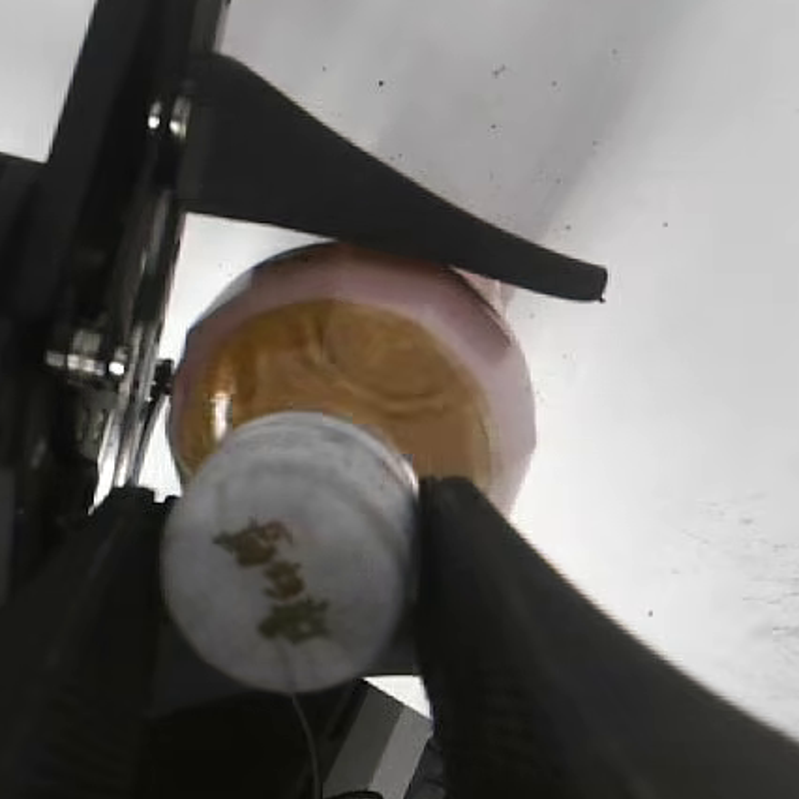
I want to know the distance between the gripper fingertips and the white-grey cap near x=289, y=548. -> The white-grey cap near x=289, y=548 is 2.1 centimeters away.
